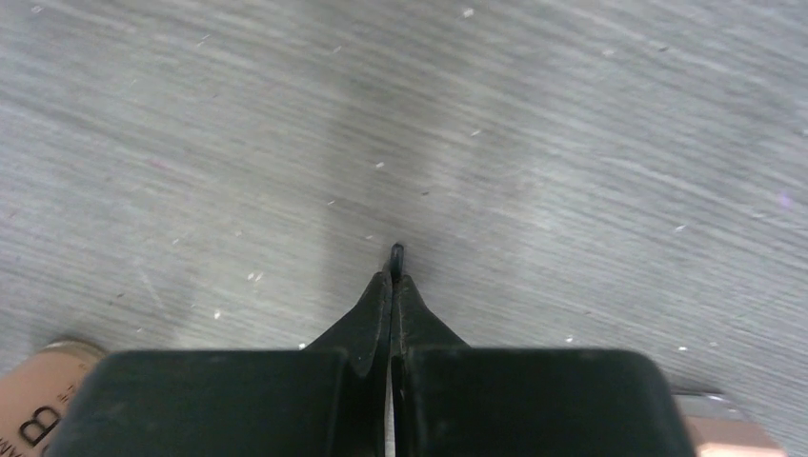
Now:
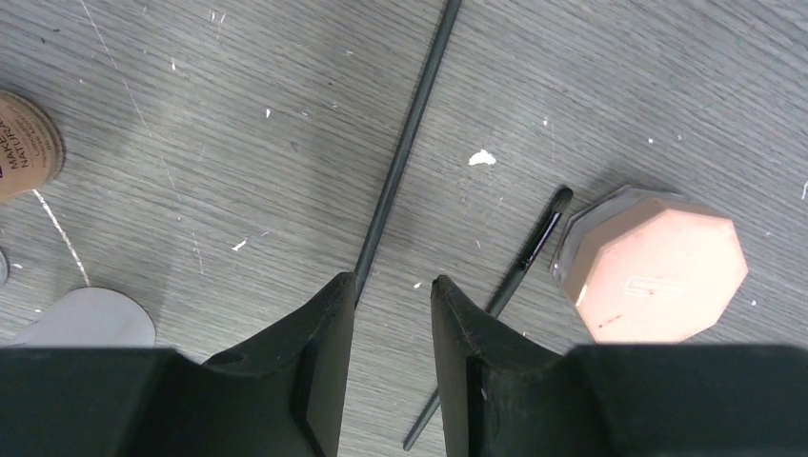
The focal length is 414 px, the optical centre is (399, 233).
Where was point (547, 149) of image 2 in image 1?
hidden
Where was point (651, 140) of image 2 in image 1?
[682, 348]
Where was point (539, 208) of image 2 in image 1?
hidden
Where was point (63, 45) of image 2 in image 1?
[126, 305]
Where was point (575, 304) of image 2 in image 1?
out of view
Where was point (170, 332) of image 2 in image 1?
out of view
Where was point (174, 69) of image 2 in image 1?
[218, 317]
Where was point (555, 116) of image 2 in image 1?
[580, 334]
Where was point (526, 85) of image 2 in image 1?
[547, 311]
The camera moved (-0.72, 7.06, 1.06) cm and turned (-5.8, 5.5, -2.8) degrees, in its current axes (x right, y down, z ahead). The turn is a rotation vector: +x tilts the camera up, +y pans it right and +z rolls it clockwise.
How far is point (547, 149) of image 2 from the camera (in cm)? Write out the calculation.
In image 1: hidden, so can't triangulate
Depth by eye: about 16.3 cm
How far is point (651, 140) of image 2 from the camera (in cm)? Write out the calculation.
In image 1: (682, 348)
Lens distortion: small
Without the rotation = (682, 348) rotated by (5.8, -5.5, 2.8) degrees = (617, 310)
Shift in y = 310 - 140 = 170 px
Pixels from centre = 310 - 233 = 77 px
Depth = (focal length * move down - pixels from centre * move ahead) / shift = (414 * 7.06 - 77 * 1.06) / 170 = (2922.84 - 81.62) / 170 = 2841.22 / 170 = 16.7 cm
